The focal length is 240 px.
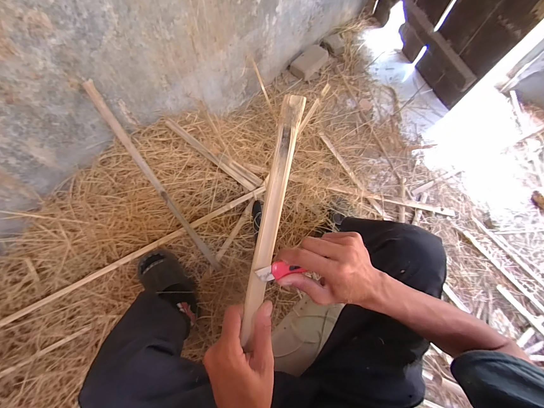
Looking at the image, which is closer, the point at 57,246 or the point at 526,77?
the point at 57,246

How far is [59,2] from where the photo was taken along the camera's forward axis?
50.6 cm

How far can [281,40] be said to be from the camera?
1096 mm

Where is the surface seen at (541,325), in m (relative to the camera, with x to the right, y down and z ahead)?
(0.929, 0.420, 0.825)

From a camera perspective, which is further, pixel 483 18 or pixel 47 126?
pixel 483 18

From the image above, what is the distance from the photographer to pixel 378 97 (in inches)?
48.84

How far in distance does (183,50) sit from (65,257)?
762 millimetres

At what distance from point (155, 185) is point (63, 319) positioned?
20.12 inches

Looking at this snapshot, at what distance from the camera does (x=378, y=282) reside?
32.9cm

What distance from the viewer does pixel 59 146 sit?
27.20 inches

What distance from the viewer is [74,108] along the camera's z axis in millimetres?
654

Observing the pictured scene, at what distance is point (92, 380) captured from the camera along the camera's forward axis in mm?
341

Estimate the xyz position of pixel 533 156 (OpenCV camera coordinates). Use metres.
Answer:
(1.210, -0.217, 1.109)

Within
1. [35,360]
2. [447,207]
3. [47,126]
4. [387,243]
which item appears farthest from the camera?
[447,207]

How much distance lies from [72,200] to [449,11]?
164.0 cm

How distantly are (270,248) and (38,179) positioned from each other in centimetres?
81.6

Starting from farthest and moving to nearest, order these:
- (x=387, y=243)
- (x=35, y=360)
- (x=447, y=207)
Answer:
1. (x=447, y=207)
2. (x=35, y=360)
3. (x=387, y=243)

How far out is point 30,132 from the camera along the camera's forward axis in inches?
24.22

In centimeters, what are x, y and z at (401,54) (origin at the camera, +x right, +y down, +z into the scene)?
(71.1, -82.1, 131.2)

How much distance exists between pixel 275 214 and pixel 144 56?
2.378 ft

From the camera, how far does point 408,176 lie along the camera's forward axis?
41.66 inches

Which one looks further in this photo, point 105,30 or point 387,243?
point 105,30

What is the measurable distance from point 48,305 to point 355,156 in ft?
4.130
